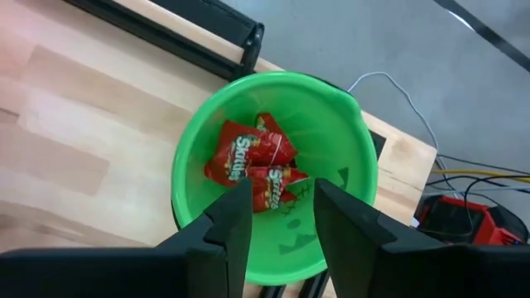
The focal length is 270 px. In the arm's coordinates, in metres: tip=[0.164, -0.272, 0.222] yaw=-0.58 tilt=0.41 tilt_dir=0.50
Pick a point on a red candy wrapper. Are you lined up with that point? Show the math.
Red candy wrapper: at (247, 145)
Where the gripper would land: (239, 163)
Offset right in the image ≈ 0.007 m
Offset up in the image ≈ 0.020 m
Image right, in the arm's axes = (cos(yaw), sin(yaw)) = (cos(-0.58), sin(-0.58)) = (0.836, -0.548)
Image up, in the arm's axes = (-sin(yaw), cos(yaw)) = (0.548, 0.836)
Move = offset right × image right + offset up × image up = 0.007 × (0.836, -0.548) + 0.020 × (0.548, 0.836) = (0.017, 0.013) m
Goal = tip + move = (0.164, -0.272) + (0.017, 0.013) = (0.181, -0.259) m
Length of the move = √(0.017² + 0.013²) = 0.021 m
Lined up (within 0.02 m)? 0.021 ≥ 0.02, so no
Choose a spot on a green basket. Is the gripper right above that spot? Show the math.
Green basket: at (315, 111)
Where the gripper would land: (239, 163)
Offset right in the image ≈ 0.064 m
Offset up in the image ≈ 0.052 m
Image right, in the arm's axes = (cos(yaw), sin(yaw)) = (cos(-0.58), sin(-0.58)) = (0.836, -0.548)
Image up, in the arm's axes = (-sin(yaw), cos(yaw)) = (0.548, 0.836)
Move = offset right × image right + offset up × image up = 0.064 × (0.836, -0.548) + 0.052 × (0.548, 0.836) = (0.082, 0.008) m
Goal = tip + move = (0.164, -0.272) + (0.082, 0.008) = (0.246, -0.264) m
Length of the move = √(0.082² + 0.008²) = 0.082 m
Lined up (within 0.02 m)? 0.082 ≥ 0.02, so no
